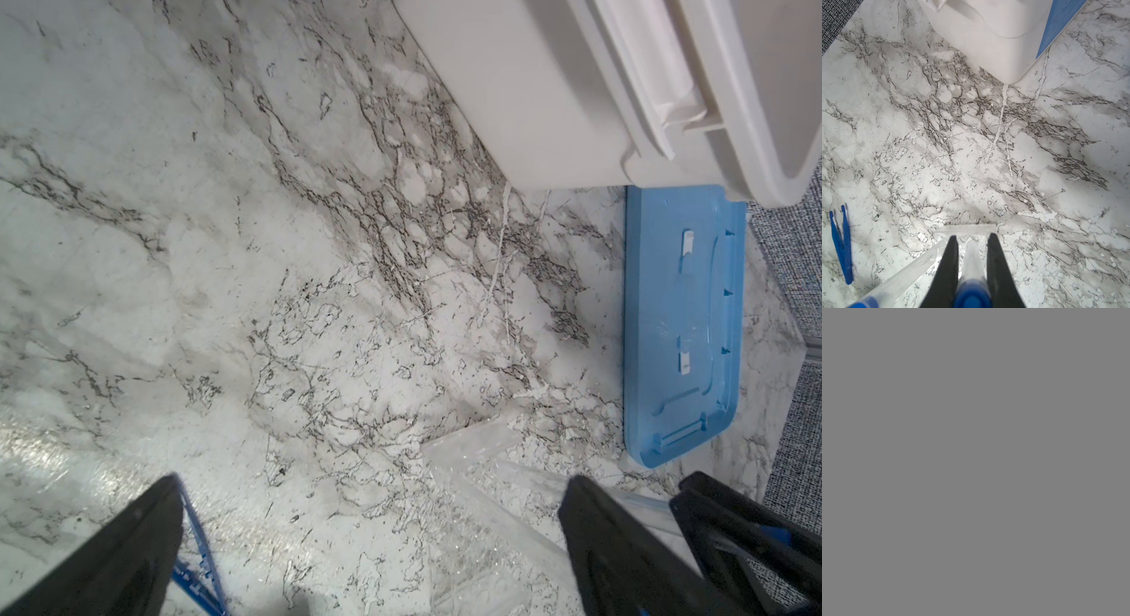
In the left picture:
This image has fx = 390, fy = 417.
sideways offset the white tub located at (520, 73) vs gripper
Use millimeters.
96 mm right
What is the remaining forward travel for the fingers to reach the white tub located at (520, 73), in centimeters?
20.5 cm
